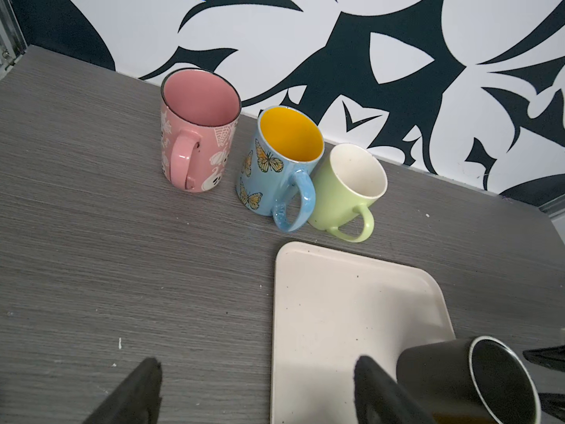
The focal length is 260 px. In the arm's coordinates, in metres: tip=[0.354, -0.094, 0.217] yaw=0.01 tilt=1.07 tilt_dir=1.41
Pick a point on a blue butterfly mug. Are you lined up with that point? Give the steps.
Blue butterfly mug: at (270, 168)
Spot straight below the gripper: (191, 396)
Offset right in the picture: about 0.052 m
Offset up in the picture: about 0.206 m
Picture right, in the arm's axes = (cos(yaw), sin(yaw)) = (cos(0.01), sin(0.01)) = (1.000, 0.010)
Picture up, in the arm's axes = (-sin(yaw), cos(yaw)) = (-0.010, 1.000)
Move = offset right * picture right + offset up * picture up = 0.052 * (1.000, 0.010) + 0.206 * (-0.010, 1.000) = (0.050, 0.207) m
New position = tip + move = (0.354, -0.094) + (0.050, 0.207) = (0.404, 0.113) m
Length of the move = sqrt(0.050^2 + 0.207^2) = 0.213 m
Lined up (within 0.02 m)? 0.213 >= 0.02, so no
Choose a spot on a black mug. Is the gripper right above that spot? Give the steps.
Black mug: at (467, 379)
Spot straight below the gripper: (191, 396)
Offset right in the picture: about 0.245 m
Offset up in the picture: about 0.010 m
Picture right, in the arm's axes = (cos(yaw), sin(yaw)) = (cos(0.01), sin(0.01)) = (1.000, 0.010)
Picture up, in the arm's axes = (-sin(yaw), cos(yaw)) = (-0.010, 1.000)
Move = offset right * picture right + offset up * picture up = 0.245 * (1.000, 0.010) + 0.010 * (-0.010, 1.000) = (0.245, 0.012) m
New position = tip + move = (0.354, -0.094) + (0.245, 0.012) = (0.599, -0.082) m
Length of the move = sqrt(0.245^2 + 0.012^2) = 0.245 m
Lined up (within 0.02 m)? 0.245 >= 0.02, so no
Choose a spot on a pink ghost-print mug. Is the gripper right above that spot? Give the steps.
Pink ghost-print mug: at (202, 104)
Spot straight below the gripper: (191, 396)
Offset right in the picture: about -0.033 m (measured parallel to the ground, though from here the point appears right of the landing spot)
Offset up in the picture: about 0.286 m
Picture right, in the arm's axes = (cos(yaw), sin(yaw)) = (cos(0.01), sin(0.01)) = (1.000, 0.010)
Picture up, in the arm's axes = (-sin(yaw), cos(yaw)) = (-0.010, 1.000)
Move = offset right * picture right + offset up * picture up = -0.033 * (1.000, 0.010) + 0.286 * (-0.010, 1.000) = (-0.036, 0.286) m
New position = tip + move = (0.354, -0.094) + (-0.036, 0.286) = (0.318, 0.192) m
Length of the move = sqrt((-0.036)^2 + 0.286^2) = 0.288 m
Lined up (within 0.02 m)? 0.288 >= 0.02, so no
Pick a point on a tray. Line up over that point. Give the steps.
Tray: at (353, 304)
Spot straight below the gripper: (191, 396)
Offset right in the picture: about 0.203 m
Offset up in the picture: about 0.099 m
Picture right, in the arm's axes = (cos(yaw), sin(yaw)) = (cos(0.01), sin(0.01)) = (1.000, 0.010)
Picture up, in the arm's axes = (-sin(yaw), cos(yaw)) = (-0.010, 1.000)
Move = offset right * picture right + offset up * picture up = 0.203 * (1.000, 0.010) + 0.099 * (-0.010, 1.000) = (0.202, 0.101) m
New position = tip + move = (0.354, -0.094) + (0.202, 0.101) = (0.556, 0.007) m
Length of the move = sqrt(0.202^2 + 0.101^2) = 0.226 m
Lined up before moving (within 0.02 m)? 0.226 >= 0.02, so no
